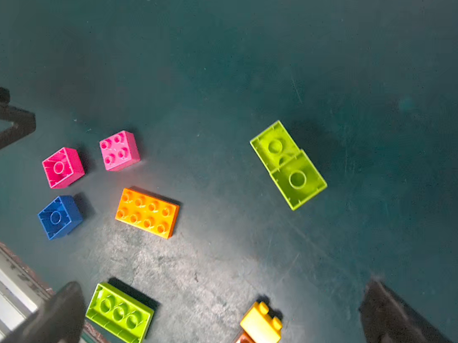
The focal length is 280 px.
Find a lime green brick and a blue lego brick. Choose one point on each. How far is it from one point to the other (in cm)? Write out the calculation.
Lime green brick: pixel (273, 144), depth ≈ 24.8 cm
Blue lego brick: pixel (61, 217), depth ≈ 31.0 cm
Difference across the image ≈ 23.5 cm
Depth difference = 31.0 − 24.8 = 6.2 cm
Distance = √(difference across the image² + depth difference²) = √(23.5² + 6.2²) = 24.3 cm
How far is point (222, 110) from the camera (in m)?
0.306
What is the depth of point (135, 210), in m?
0.298
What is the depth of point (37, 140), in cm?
35.7
